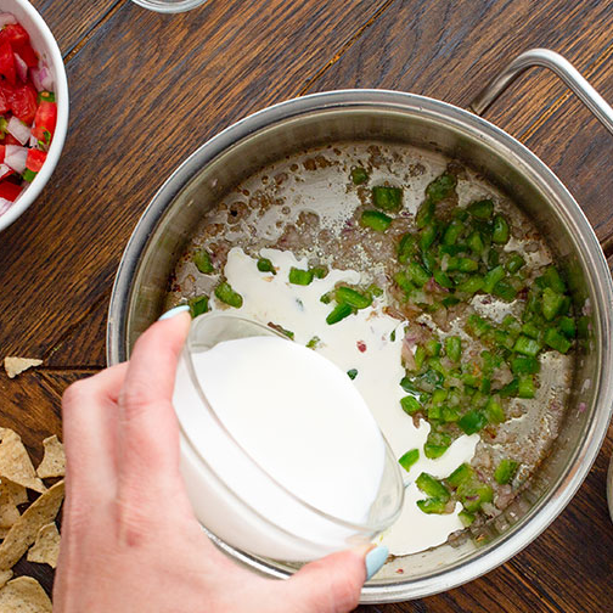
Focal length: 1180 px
The stainless steel pot near (487, 161) sits 0.612 m from the camera.
distance from the stainless steel pot near (487, 161) to the pot rim near (536, 176) is roughly 0.044 m
By my estimate, the pot rim near (536, 176) is 0.575 m from the camera.
From where the picture was taken, the spot at pixel (383, 394) is about 0.626 m away.
The distance from the camera to the spot at pixel (596, 519) comes out to 0.631 m.
In camera coordinates, the spot at pixel (6, 415) has a depth of 0.637 m.
Measured from the camera, the spot at pixel (310, 78) is 0.632 m away.
